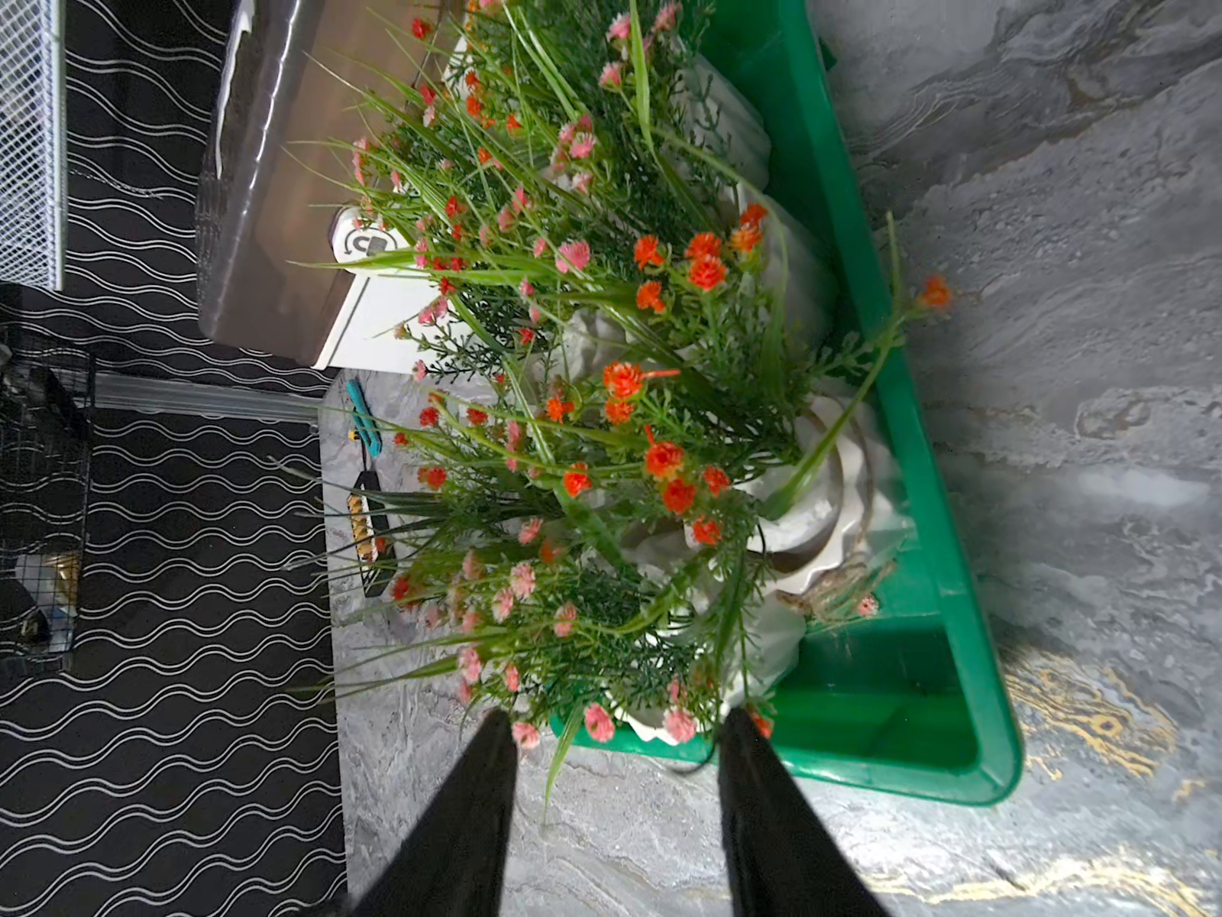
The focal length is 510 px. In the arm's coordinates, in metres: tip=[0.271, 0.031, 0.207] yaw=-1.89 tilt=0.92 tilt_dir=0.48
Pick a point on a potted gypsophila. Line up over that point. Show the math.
Potted gypsophila: pixel (661, 461)
Going straight down, the gripper lands at: (916, 612)
Gap right in the picture ≈ -0.020 m
Gap up in the picture ≈ 0.053 m
Picture right, in the arm's axes = (cos(yaw), sin(yaw)) = (cos(-1.89), sin(-1.89)) = (-0.314, -0.949)
Picture up, in the arm's axes = (-sin(yaw), cos(yaw)) = (0.949, -0.314)
Move = gap right · picture right + gap up · picture up = -0.020 · (-0.314, -0.949) + 0.053 · (0.949, -0.314) = (0.057, 0.002) m
New position = tip + move = (0.271, 0.031) + (0.057, 0.002) = (0.328, 0.033) m
Distance to move = √(0.057² + 0.002²) = 0.057 m
Already lined up (within 0.02 m)? 0.057 ≥ 0.02, so no
